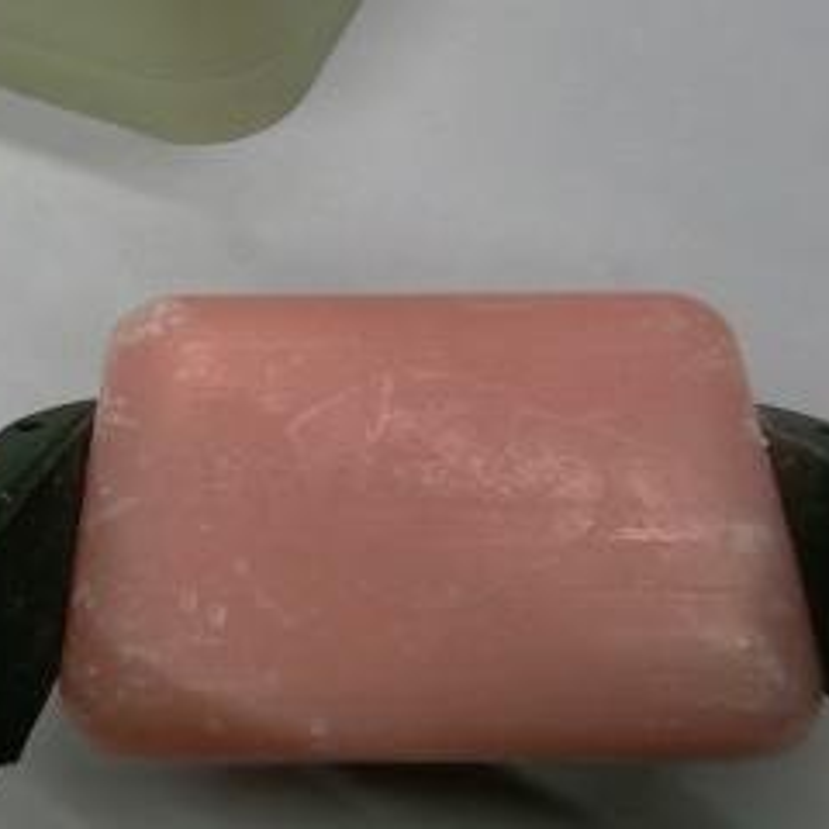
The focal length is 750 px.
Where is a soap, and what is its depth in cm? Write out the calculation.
Location: (436, 561)
Endpoints: (442, 298), (442, 758)
Size in the image = 758 - 298 = 460 px
Physical size ≈ 4.7 cm
Distance from the camera = focal length × physical size / size in the image = 750 × 4.7 / 460 = 7.7 cm
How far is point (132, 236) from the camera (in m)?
0.129
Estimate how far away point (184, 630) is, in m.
0.069
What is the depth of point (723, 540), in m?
0.072
